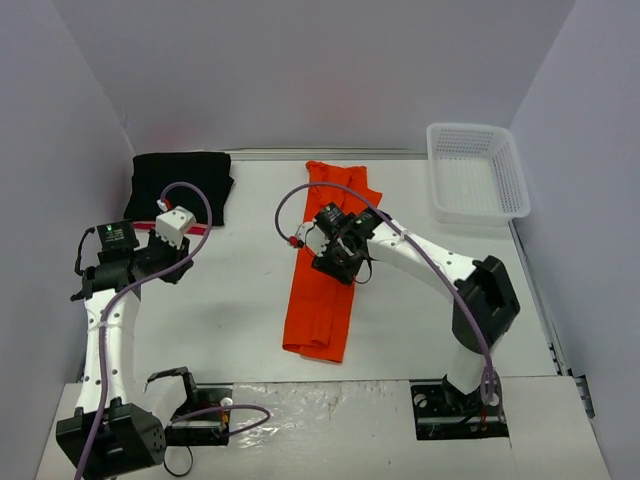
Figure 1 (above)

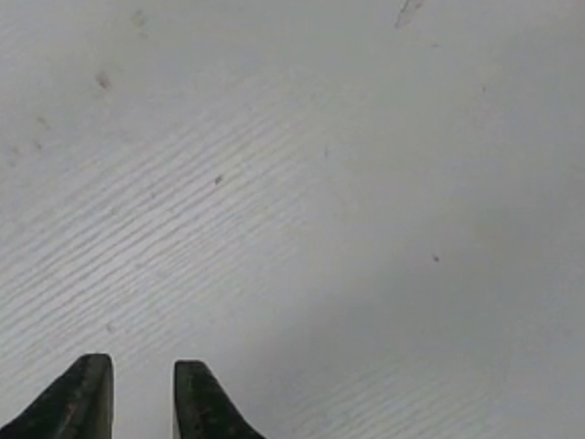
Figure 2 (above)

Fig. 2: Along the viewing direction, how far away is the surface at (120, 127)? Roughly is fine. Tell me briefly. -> Estimated at 32 centimeters.
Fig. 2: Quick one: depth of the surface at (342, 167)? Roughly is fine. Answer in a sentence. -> The surface at (342, 167) sits about 33 centimeters away.
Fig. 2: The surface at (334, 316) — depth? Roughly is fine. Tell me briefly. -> Looks like 32 centimeters.
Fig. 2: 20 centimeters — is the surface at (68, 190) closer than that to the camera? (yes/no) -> No.
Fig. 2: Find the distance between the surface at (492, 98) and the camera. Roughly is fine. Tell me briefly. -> Somewhere near 34 centimeters.
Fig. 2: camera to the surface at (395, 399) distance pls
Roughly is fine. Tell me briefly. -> About 32 centimeters from the camera.
